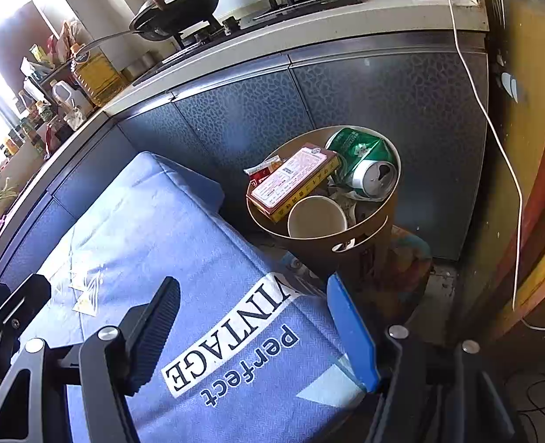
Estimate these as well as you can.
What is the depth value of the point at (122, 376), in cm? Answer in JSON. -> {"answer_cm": 6.0}
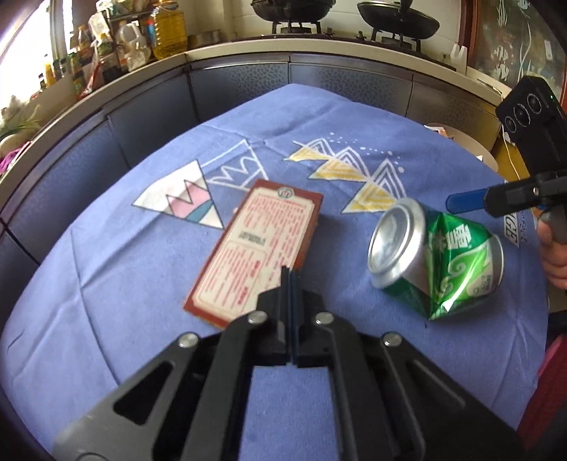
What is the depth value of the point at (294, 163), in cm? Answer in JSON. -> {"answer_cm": 21.9}
